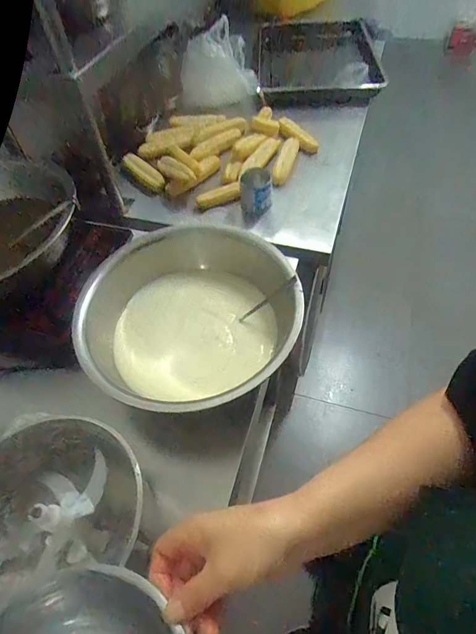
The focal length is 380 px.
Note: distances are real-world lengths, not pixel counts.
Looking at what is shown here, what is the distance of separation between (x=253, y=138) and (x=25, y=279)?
56.8 centimetres

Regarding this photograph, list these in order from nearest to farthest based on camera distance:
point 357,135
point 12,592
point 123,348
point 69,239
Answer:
point 12,592, point 123,348, point 69,239, point 357,135

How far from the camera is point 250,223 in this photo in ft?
2.579

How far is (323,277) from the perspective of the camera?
0.819 metres

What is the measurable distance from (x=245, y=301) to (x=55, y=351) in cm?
31.8

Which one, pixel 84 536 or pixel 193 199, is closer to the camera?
pixel 84 536

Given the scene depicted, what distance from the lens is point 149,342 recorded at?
58.6 centimetres

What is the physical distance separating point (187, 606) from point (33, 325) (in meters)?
0.479

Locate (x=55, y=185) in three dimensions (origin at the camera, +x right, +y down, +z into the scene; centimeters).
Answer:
(-28.8, -20.7, 59.5)

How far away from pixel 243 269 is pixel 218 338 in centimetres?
12.8

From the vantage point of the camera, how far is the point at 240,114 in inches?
40.26

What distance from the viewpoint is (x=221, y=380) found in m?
0.558

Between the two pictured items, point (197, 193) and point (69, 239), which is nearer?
point (69, 239)

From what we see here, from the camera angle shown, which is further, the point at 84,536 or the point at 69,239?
the point at 69,239

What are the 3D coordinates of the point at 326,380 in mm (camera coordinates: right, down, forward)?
(250, 181, 1071)

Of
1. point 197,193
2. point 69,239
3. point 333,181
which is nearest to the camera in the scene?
point 69,239

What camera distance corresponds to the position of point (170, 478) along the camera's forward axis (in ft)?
1.992

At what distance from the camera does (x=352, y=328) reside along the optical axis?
94.1 cm

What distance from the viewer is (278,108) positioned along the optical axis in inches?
40.43

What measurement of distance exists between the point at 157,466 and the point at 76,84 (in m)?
0.645

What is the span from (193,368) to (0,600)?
33.6 centimetres

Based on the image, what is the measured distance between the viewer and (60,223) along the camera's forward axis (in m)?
0.614

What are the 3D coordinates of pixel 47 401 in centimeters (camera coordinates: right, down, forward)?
(-30.6, 13.7, 60.9)
